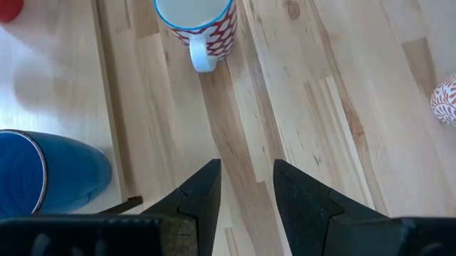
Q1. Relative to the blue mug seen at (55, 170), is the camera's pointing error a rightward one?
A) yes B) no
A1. A)

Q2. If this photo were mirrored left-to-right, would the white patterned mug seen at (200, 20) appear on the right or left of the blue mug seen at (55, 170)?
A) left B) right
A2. A)

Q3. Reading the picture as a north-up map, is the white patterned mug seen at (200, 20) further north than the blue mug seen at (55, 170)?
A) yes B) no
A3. A)

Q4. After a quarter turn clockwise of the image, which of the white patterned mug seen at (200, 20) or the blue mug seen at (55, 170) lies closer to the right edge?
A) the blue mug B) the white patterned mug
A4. B)

